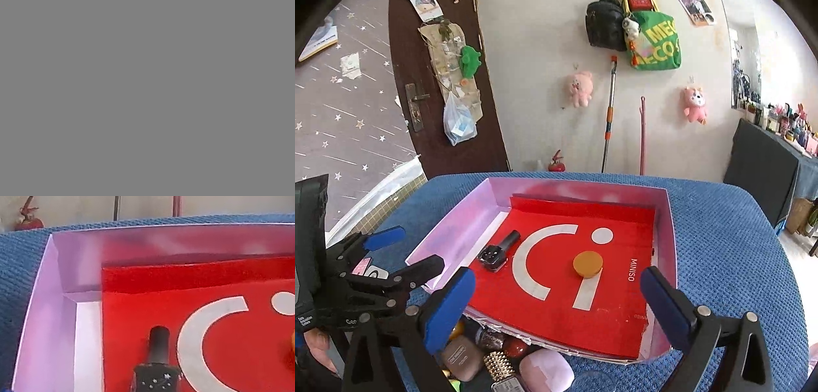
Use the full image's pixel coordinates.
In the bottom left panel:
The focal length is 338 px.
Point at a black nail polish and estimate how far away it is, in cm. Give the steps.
Pixel: (156, 385)
Edge pixels: (133, 371), (180, 372)
Size in pixels = √((180 − 133)² + (372 − 371)²) = 47 px
Physical size ≈ 3.3 cm
Depth = focal length × physical size ÷ size in pixels = 338 × 3.3 ÷ 47 = 23.7 cm
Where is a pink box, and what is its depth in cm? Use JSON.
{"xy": [40, 323], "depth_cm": 23.1}
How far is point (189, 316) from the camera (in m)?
0.305
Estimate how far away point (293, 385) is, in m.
0.243
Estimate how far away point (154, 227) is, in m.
0.299
